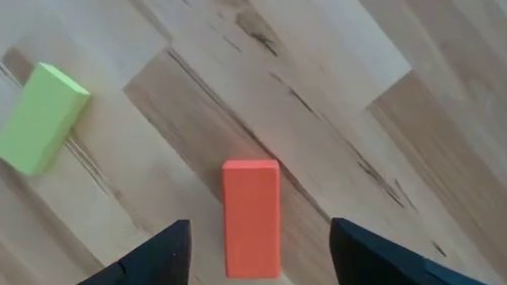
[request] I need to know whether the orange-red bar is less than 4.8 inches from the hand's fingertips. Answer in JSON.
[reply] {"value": true}
